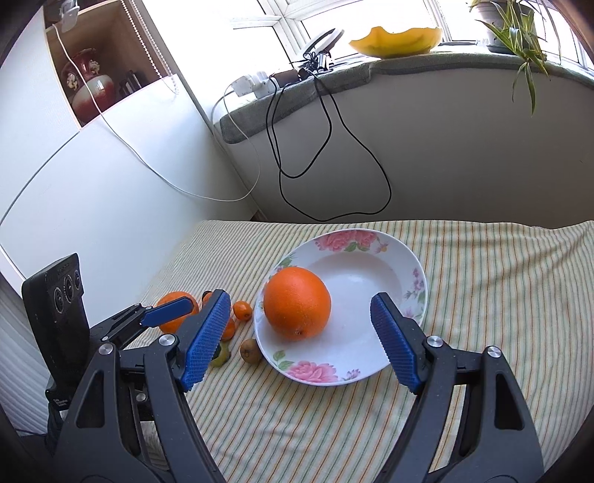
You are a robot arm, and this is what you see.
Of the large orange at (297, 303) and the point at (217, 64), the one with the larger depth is the point at (217, 64).
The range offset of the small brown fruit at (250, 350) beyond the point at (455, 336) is 2.4 inches.
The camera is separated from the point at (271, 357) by 7.5 inches.
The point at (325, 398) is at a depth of 6.6 inches.
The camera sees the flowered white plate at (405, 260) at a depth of 8.2 inches.
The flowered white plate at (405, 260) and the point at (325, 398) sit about 6.1 inches from each other.
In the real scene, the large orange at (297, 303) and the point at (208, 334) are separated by 4.4 inches, point to point.
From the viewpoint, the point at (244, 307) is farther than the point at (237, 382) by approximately 2.4 inches.
